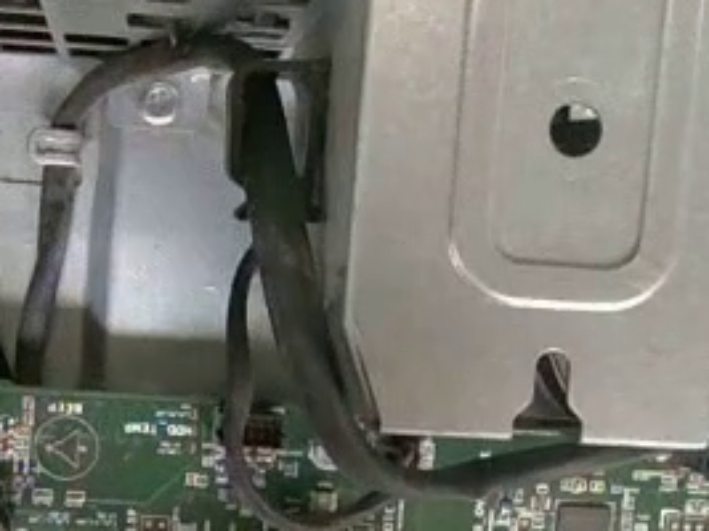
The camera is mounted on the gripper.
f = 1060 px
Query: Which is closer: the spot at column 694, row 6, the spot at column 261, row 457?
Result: the spot at column 694, row 6
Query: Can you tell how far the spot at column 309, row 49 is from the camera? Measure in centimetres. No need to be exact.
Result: 15 centimeters
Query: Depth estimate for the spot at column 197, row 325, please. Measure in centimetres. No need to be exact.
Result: 21 centimeters
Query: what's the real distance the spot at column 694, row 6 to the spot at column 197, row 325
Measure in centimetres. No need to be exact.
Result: 12 centimeters
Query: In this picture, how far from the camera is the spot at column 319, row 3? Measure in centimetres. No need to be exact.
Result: 14 centimeters
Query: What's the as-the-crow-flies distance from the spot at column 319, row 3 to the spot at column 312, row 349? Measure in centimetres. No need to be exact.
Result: 4 centimeters
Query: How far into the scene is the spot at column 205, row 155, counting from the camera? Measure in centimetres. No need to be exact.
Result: 21 centimeters
